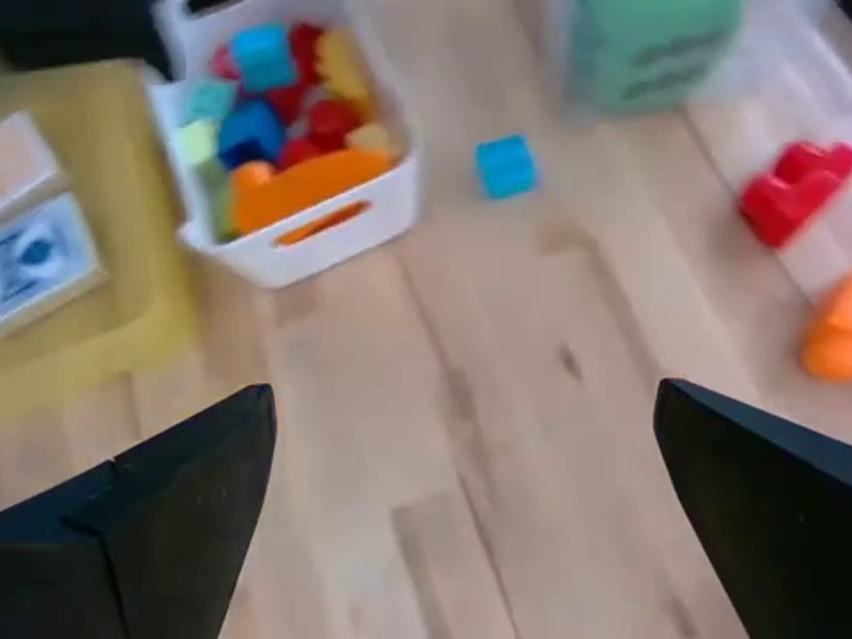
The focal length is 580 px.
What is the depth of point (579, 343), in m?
0.345
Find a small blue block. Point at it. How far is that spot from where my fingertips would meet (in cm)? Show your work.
Where the fingertips would meet: pixel (481, 413), depth ≈ 10.9 cm
Small blue block: pixel (504, 162), depth ≈ 36.4 cm
Ahead = object depth - fingertip depth = 36.4 - 10.9 = 25.5 cm
Right of the fingertips ≈ 4.0 cm
Down from the fingertips ≈ -11.4 cm
Total distance = √(ahead² + right² + down²) = √(25.5² + 4.0² + (-11.4)²) = 28.2 cm
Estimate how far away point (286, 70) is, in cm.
36.9
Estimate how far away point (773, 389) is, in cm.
32.5
